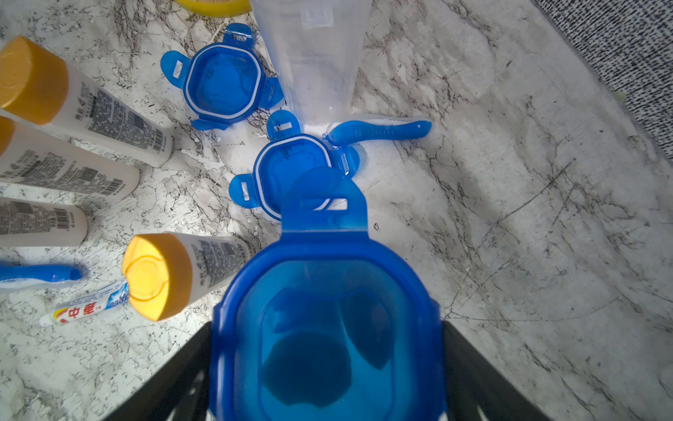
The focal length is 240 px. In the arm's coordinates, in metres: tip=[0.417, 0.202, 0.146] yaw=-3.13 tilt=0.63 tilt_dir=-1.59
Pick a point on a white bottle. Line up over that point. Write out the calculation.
White bottle: at (50, 94)
Going straight down, the gripper lands at: (329, 338)
Offset right in the picture ≈ -0.168 m
Offset up in the picture ≈ 0.116 m
Picture right, in the arm's axes = (cos(yaw), sin(yaw)) = (cos(-3.13), sin(-3.13)) = (-1.000, -0.012)
Picture up, in the arm's axes = (-sin(yaw), cos(yaw)) = (0.012, -1.000)
Move = offset right * picture right + offset up * picture up = -0.168 * (-1.000, -0.012) + 0.116 * (0.012, -1.000) = (0.169, -0.114) m
Target = tip + move = (0.417, 0.202) + (0.169, -0.114) = (0.586, 0.088) m
Distance to move = sqrt(0.169^2 + (-0.114)^2) = 0.204 m
Lined up before moving (within 0.02 m)? 0.204 >= 0.02, so no
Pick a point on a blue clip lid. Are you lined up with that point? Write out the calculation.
Blue clip lid: at (223, 81)
Going straight down, the gripper lands at: (329, 338)
Offset right in the picture ≈ -0.115 m
Offset up in the picture ≈ 0.198 m
Picture right, in the arm's axes = (cos(yaw), sin(yaw)) = (cos(-3.13), sin(-3.13)) = (-1.000, -0.012)
Picture up, in the arm's axes = (-sin(yaw), cos(yaw)) = (0.012, -1.000)
Move = offset right * picture right + offset up * picture up = -0.115 * (-1.000, -0.012) + 0.198 * (0.012, -1.000) = (0.117, -0.197) m
Target = tip + move = (0.417, 0.202) + (0.117, -0.197) = (0.534, 0.005) m
Distance to move = sqrt(0.117^2 + (-0.197)^2) = 0.229 m
Lined up (within 0.02 m)? 0.229 >= 0.02, so no
